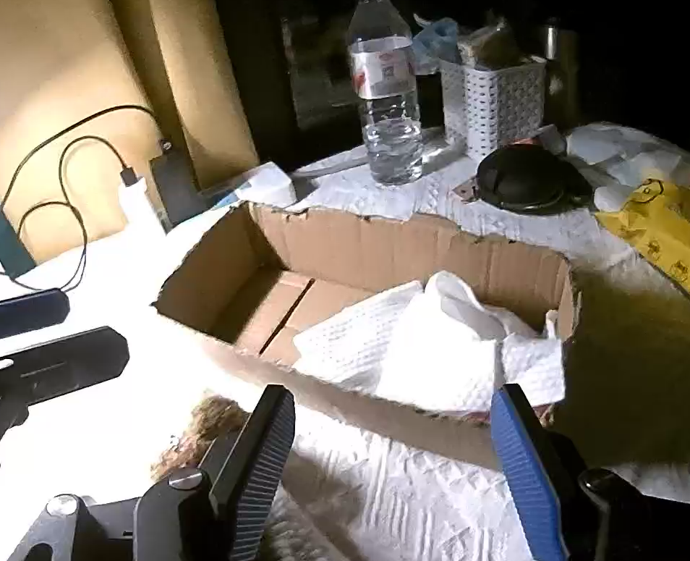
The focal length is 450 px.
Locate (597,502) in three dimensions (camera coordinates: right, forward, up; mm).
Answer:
(43, 62, -39)

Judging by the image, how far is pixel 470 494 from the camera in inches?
8.86

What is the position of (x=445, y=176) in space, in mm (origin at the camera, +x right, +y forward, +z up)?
(112, 480, 116)

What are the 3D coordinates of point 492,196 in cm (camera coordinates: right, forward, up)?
(13.8, 39.5, 7.9)

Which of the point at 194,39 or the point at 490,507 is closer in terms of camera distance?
the point at 490,507

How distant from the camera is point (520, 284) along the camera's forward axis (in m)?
0.281

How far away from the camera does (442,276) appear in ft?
0.851

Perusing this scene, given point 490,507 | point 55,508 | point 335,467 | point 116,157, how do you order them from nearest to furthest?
point 55,508
point 490,507
point 335,467
point 116,157

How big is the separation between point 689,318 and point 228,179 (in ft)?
1.614

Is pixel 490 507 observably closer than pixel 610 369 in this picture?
Yes

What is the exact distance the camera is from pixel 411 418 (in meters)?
0.210

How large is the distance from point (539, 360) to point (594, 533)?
152mm

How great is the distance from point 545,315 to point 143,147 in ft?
1.350

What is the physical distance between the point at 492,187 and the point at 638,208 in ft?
0.448

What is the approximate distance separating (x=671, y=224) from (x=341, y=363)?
276mm

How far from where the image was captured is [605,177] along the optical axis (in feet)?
1.333

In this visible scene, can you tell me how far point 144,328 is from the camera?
36.9cm

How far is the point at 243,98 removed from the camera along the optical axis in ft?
1.606

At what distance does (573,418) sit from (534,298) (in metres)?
0.085

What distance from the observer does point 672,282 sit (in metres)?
0.303

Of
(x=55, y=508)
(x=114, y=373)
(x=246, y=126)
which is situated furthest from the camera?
(x=246, y=126)

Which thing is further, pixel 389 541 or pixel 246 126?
pixel 246 126

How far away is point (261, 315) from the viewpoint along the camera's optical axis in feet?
1.153
